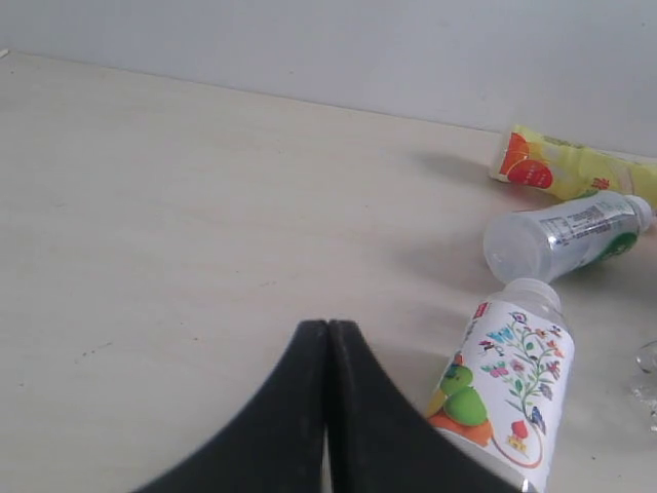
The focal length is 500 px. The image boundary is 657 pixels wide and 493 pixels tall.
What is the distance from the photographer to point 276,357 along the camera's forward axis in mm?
326

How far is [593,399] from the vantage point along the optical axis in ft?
1.126

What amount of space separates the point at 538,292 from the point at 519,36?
1.267ft

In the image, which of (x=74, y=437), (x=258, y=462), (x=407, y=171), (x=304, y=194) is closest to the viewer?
(x=258, y=462)

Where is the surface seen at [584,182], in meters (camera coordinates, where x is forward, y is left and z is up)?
(0.521, -0.264, 0.042)

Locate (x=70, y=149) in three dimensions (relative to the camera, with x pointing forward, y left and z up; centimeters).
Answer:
(47.9, 24.1, 7.0)

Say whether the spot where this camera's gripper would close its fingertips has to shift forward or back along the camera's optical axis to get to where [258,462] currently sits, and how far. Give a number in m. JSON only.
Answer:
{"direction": "back", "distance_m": 0.056}

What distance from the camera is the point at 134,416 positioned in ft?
0.920

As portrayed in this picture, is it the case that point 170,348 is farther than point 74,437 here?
Yes

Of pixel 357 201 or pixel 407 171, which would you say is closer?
pixel 357 201

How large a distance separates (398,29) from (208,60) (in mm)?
234

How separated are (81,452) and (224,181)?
0.271 meters

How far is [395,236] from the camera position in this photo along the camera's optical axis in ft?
1.487

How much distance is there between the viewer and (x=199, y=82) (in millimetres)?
646

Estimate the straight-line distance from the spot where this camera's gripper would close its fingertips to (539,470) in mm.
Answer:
161

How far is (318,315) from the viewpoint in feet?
1.185

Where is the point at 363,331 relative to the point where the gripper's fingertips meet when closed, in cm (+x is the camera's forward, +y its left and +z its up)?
(23.7, -2.5, -4.4)

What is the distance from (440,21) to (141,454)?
21.20 inches

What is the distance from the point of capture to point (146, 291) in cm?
35.4

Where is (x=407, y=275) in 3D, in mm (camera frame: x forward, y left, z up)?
(413, -66, -43)

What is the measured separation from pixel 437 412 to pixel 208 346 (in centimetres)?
15.2

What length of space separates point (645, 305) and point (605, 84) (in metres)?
0.337

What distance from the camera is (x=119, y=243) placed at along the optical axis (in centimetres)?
38.7

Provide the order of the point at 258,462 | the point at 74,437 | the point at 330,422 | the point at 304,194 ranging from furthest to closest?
the point at 304,194 > the point at 74,437 > the point at 330,422 > the point at 258,462

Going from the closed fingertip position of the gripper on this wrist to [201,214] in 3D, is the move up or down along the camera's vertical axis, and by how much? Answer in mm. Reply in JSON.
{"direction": "up", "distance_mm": 40}

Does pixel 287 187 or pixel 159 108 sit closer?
pixel 287 187

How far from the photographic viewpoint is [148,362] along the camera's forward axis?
308 millimetres
